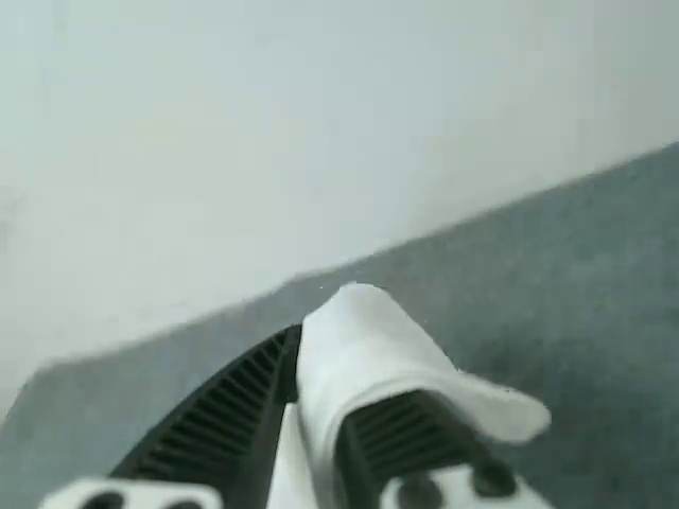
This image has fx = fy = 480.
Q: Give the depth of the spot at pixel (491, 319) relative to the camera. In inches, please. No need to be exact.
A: That's 16in.
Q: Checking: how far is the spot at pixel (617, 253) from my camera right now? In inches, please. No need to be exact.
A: Depth: 16in.
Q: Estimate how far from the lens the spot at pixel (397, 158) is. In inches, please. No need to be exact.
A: It's roughly 19in from the lens.
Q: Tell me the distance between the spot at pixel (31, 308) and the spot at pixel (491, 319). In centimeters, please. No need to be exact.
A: Around 52cm.
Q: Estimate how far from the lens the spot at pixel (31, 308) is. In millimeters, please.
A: It's 571mm away.
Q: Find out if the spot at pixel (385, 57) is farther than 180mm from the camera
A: yes
